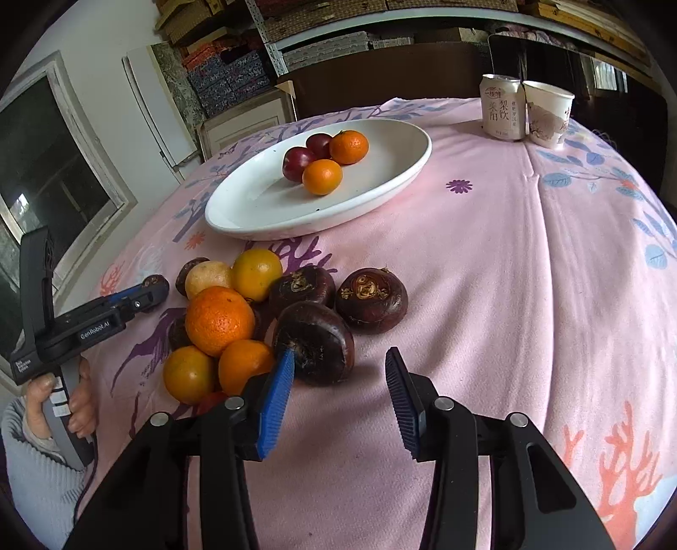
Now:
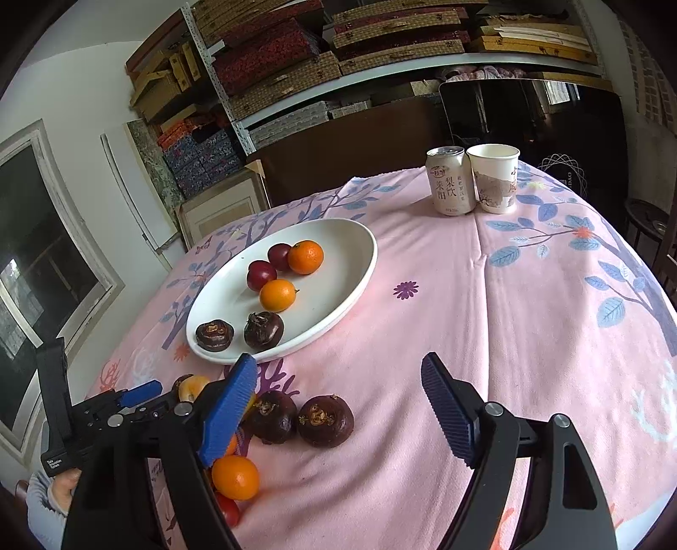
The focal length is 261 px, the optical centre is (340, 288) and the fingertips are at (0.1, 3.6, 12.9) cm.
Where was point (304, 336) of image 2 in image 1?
[348, 203]
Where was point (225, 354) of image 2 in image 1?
[249, 232]
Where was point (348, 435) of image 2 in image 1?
[401, 317]
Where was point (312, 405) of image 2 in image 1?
[358, 276]
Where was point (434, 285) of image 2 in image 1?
[488, 188]
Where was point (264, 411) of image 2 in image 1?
[295, 287]
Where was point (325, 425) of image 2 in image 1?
[376, 300]
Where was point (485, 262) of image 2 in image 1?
[539, 180]
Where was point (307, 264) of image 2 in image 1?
[351, 152]
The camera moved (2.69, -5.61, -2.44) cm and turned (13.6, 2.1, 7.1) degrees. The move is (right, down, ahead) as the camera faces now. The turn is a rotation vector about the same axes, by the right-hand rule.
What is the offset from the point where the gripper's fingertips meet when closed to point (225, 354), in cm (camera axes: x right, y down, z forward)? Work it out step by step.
Match in image 1: (249, 232)
Lens distortion: too large to triangulate
Depth by eye ≈ 25.1 cm
Right of the camera ≈ -12.1 cm
Down from the camera ≈ 7.0 cm
From the fingertips = (right, down, depth) - fingertips = (-12.1, 7.0, 25.1) - (0.1, 3.6, 12.9) = (-12.2, 3.4, 12.2) cm
Between the fingers? no
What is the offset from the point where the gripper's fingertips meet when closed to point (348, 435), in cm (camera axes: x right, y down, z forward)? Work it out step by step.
Match in image 1: (401, 317)
Lens distortion: too large to triangulate
Depth by eye ≈ 15.9 cm
Right of the camera ≈ 0.6 cm
Down from the camera ≈ 10.0 cm
From the fingertips = (right, down, depth) - fingertips = (0.6, 10.0, 15.9) - (0.1, 3.6, 12.9) = (0.5, 6.4, 3.0) cm
Between the fingers? no
